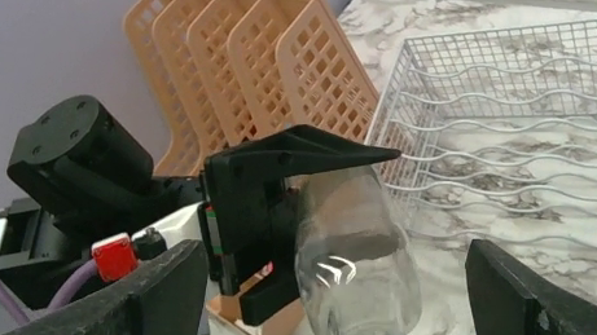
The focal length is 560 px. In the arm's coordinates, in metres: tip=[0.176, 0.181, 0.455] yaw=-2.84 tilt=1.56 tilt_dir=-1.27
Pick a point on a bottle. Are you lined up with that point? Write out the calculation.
Bottle: at (354, 260)
Where the gripper would land, going straight down: below the image
Error right in the image ≈ -0.042 m
Error up in the image ≈ 0.064 m
Image right, in the arm's axes = (cos(yaw), sin(yaw)) = (cos(-2.84), sin(-2.84)) = (-0.955, -0.297)
Image up, in the arm's axes = (-sin(yaw), cos(yaw)) = (0.297, -0.955)
Move = error right × image right + error up × image up = -0.042 × (-0.955, -0.297) + 0.064 × (0.297, -0.955) = (0.059, -0.049) m
Target = tip + move = (0.176, 0.181) + (0.059, -0.049) = (0.235, 0.132) m
Length of the move = √(0.059² + (-0.049)²) = 0.077 m
Lined up (within 0.02 m)? 0.077 ≥ 0.02, so no
